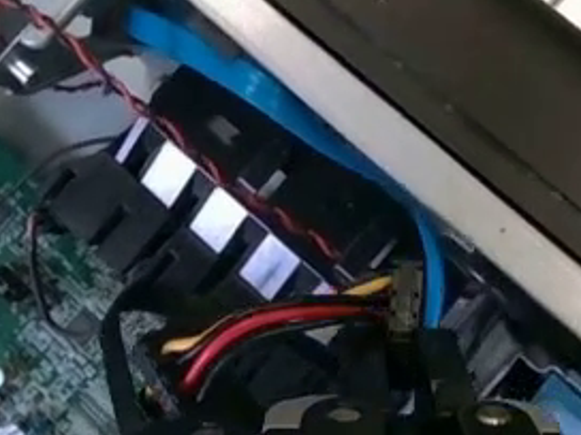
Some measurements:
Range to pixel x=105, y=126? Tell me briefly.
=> 34.9cm.
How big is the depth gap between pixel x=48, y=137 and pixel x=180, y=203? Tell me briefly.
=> 10.0cm more distance.
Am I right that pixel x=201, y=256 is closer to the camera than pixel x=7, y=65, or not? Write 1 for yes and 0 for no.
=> 0
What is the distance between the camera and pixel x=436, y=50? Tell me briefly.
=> Approximately 16.5cm.
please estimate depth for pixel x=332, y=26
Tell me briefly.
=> About 17.0cm from the camera.
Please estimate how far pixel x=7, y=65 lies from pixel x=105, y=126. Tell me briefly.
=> Around 15.4cm.
